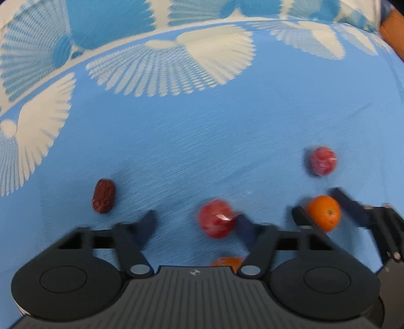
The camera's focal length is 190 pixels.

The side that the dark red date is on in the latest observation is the left.
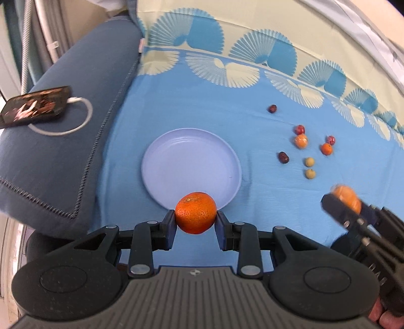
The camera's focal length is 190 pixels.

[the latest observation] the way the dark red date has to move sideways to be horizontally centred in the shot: left.
